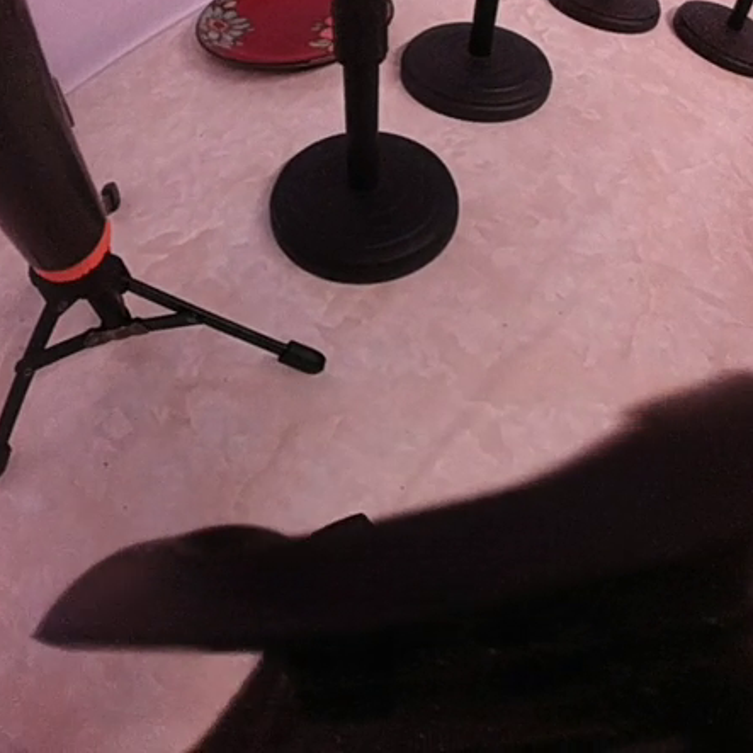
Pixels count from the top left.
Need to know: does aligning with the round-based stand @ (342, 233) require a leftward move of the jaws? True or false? True
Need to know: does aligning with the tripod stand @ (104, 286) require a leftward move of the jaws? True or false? True
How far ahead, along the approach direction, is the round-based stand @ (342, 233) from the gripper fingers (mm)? 251 mm
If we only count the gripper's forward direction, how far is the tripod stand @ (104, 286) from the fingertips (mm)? 167 mm
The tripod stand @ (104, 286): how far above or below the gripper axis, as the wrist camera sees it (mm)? Up: 5 mm
